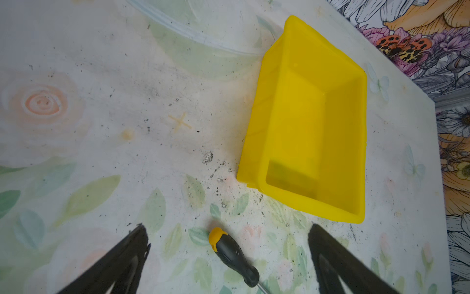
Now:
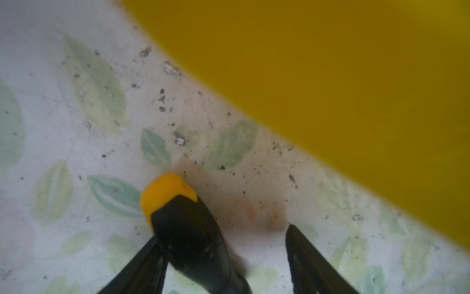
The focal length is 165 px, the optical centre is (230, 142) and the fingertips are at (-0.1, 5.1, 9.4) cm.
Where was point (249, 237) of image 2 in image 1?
[252, 244]
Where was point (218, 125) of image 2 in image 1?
[236, 197]
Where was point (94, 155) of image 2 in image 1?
[192, 218]
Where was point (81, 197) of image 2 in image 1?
[184, 240]
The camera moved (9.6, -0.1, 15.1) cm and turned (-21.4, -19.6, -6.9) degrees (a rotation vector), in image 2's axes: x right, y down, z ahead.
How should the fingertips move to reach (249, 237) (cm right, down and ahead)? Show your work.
In image 1: (252, 244)
Lens distortion: small, but non-square pixels can throw off triangulation
Depth: about 10.4 cm
Right of the camera: about 1.3 cm
Down from the camera: about 5.6 cm
Offset = (right, down, depth) - fingertips = (1.3, 5.6, 10.4) - (-0.1, 5.1, 9.4) = (1.4, 0.5, 1.0) cm
Between the fingers? maybe
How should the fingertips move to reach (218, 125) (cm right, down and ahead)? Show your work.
In image 1: (236, 197)
Lens distortion: small
Without the rotation = (236, 197) rotated by (21.4, 19.6, 6.9) degrees = (291, 138)
Parallax in x = 291 - 218 = 73 px
Pixels from centre = 291 - 230 = 61 px
Depth = (focal length * move right - pixels from centre * move ahead) / parallax = (165 * 9.6 - 61 * 15.1) / 73 = (1584 - 921.1) / 73 = 662.9 / 73 = 9.1 cm
Right of the camera = (x - centre x) * depth / focal length = (218 - 230) * 9.1 / 165 = -0.7 cm
Down from the camera = (y - centre y) * depth / focal length = (125 - 142) * 9.1 / 165 = -0.9 cm
Offset = (right, down, depth) - fingertips = (-0.7, -0.9, 9.1) - (-0.1, 5.1, 9.4) = (-0.6, -6.0, -0.3) cm
Between the fingers? no
